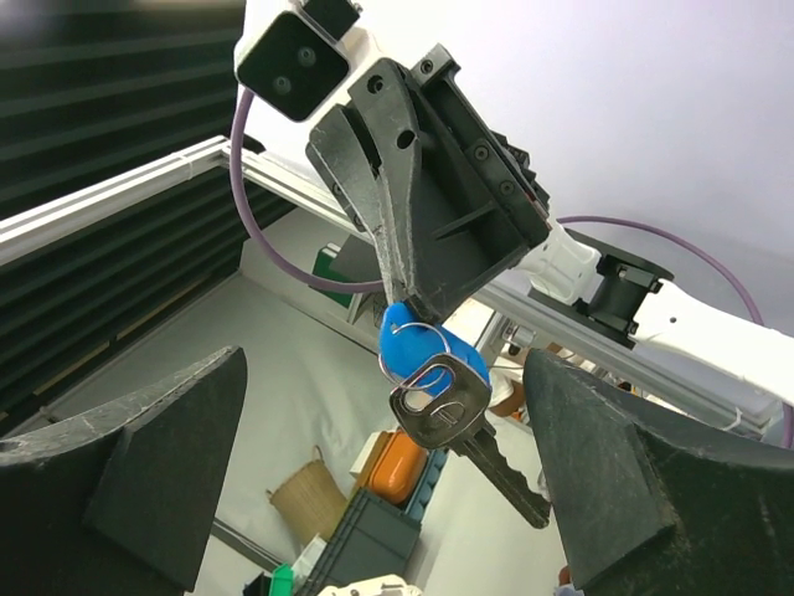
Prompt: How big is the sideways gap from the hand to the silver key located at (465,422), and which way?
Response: right by 2.3cm

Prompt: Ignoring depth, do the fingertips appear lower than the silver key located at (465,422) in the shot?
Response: no

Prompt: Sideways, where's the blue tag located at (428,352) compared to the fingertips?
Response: right by 1.2cm

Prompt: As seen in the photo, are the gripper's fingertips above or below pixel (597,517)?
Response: above

